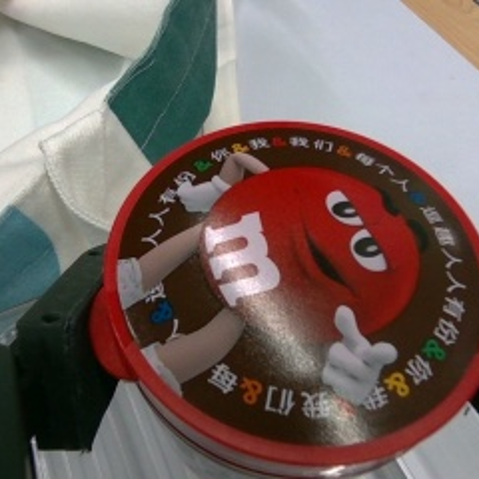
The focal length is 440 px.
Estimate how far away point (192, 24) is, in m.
0.186
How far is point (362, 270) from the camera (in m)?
0.076
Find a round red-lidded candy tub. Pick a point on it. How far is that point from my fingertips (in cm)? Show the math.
Where the fingertips would meet: pixel (277, 264), depth ≈ 11.2 cm
Round red-lidded candy tub: pixel (294, 320), depth ≈ 7.1 cm
Ahead = object depth - fingertip depth = 7.1 - 11.2 = -4.1 cm
Right of the fingertips ≈ 0.0 cm
Down from the fingertips ≈ 0.7 cm
Distance = √(ahead² + right² + down²) = √((-4.1)² + 0.0² + 0.7²) = 4.2 cm
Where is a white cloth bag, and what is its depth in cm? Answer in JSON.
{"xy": [6, 104], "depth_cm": 26.7}
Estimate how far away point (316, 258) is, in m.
0.077
